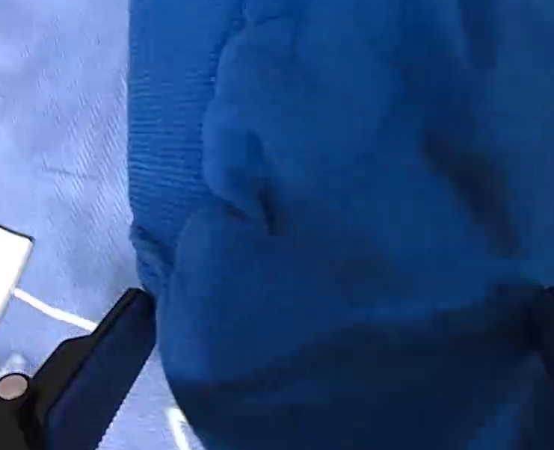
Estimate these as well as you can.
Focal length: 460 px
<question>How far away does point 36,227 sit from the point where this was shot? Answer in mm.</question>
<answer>approx. 160mm</answer>
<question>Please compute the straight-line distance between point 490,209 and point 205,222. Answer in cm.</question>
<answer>approx. 6.1cm</answer>
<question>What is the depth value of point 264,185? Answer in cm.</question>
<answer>approx. 9.1cm</answer>
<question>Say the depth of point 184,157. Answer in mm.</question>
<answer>approx. 96mm</answer>
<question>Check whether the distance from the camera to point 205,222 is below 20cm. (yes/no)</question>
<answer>yes</answer>
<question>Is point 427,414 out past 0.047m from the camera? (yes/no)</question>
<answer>yes</answer>
